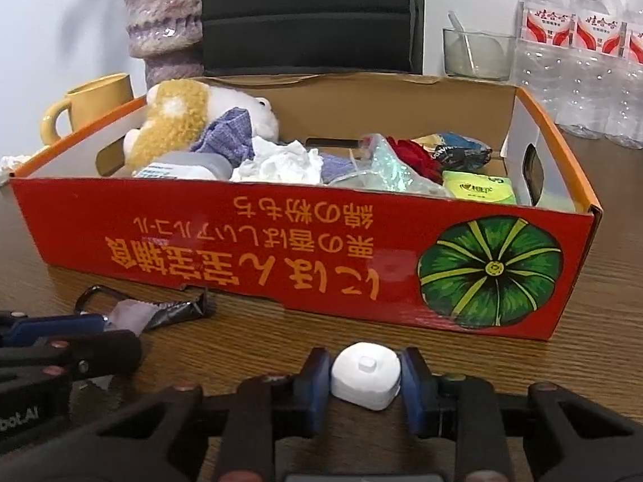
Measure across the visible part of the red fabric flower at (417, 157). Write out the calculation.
True span ≈ 4.1 cm
Edges: (390, 137), (441, 176)
Span in the image = √((441 − 390)² + (176 − 137)²) = 64 px
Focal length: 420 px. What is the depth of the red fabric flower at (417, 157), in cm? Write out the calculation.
Distance = focal length × true span / span in the image = 420 × 4.1 / 64 = 26.9 cm
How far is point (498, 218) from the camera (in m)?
0.150
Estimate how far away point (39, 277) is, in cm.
22.6
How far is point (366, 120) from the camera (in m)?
0.366
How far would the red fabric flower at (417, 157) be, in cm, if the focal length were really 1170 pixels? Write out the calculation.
Distance = focal length × true span / span in the image = 1170 × 4.1 / 64 = 75.0 cm
